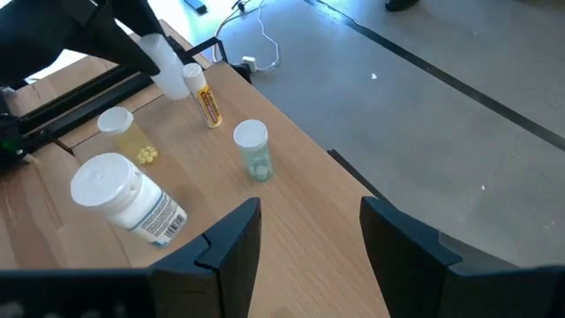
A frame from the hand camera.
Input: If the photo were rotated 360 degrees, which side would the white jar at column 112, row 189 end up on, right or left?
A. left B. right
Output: A.
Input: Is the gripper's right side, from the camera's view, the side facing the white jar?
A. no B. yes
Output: A.
